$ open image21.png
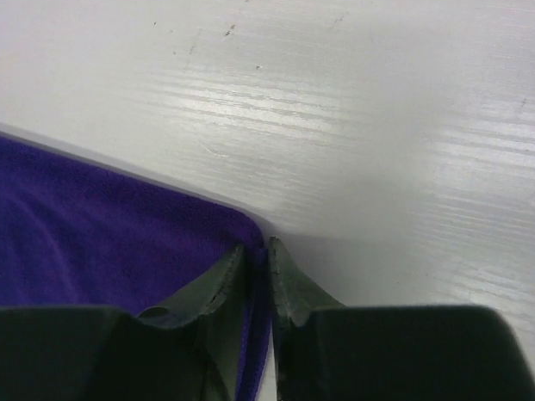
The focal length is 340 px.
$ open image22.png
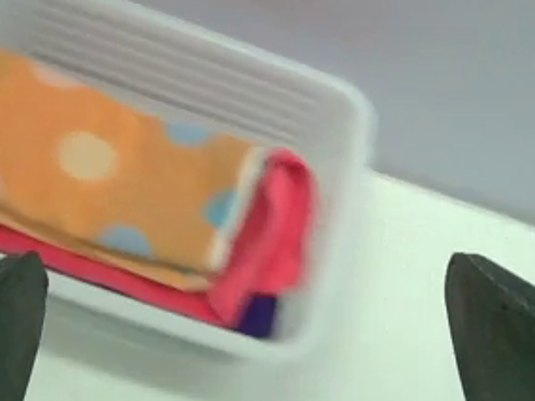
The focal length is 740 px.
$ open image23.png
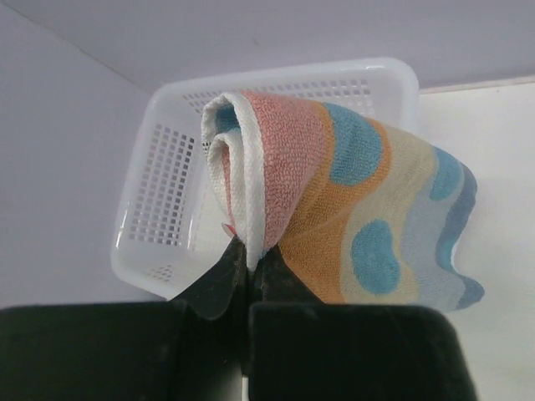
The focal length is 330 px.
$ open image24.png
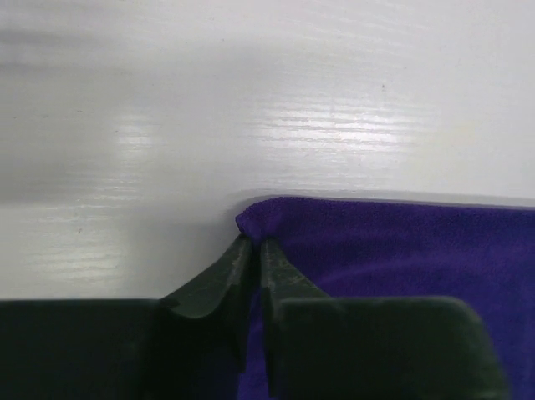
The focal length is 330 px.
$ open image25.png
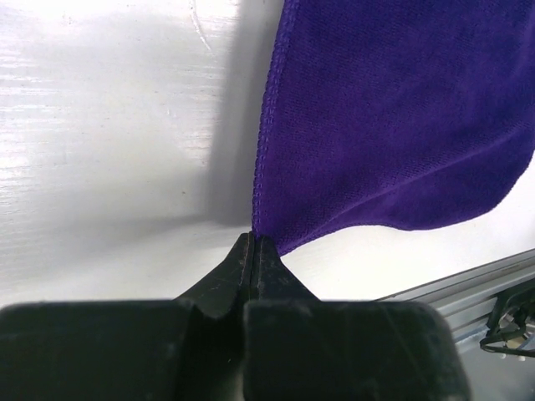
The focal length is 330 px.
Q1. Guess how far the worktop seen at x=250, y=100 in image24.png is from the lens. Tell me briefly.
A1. I'd say 13.5 cm.

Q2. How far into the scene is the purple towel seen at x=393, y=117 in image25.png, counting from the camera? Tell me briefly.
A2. 17.0 cm or so.

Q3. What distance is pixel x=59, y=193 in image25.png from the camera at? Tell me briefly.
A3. Its depth is about 12.8 cm.

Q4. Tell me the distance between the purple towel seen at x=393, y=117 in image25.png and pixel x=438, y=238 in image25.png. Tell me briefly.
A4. Roughly 13.4 cm.

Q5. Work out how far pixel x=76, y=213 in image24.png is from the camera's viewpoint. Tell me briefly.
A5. Roughly 12.8 cm from the viewpoint.

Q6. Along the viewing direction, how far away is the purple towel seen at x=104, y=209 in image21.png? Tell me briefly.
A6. 17.3 cm.

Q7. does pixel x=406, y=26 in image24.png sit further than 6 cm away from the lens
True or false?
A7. True.

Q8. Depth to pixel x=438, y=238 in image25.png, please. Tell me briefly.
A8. The camera is 25.8 cm from pixel x=438, y=238 in image25.png.

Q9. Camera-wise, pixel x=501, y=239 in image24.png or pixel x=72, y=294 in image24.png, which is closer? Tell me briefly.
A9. pixel x=72, y=294 in image24.png

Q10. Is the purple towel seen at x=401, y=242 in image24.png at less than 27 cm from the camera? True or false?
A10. True.

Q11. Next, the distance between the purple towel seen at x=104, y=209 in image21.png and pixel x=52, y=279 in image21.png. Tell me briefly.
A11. About 6.9 cm apart.

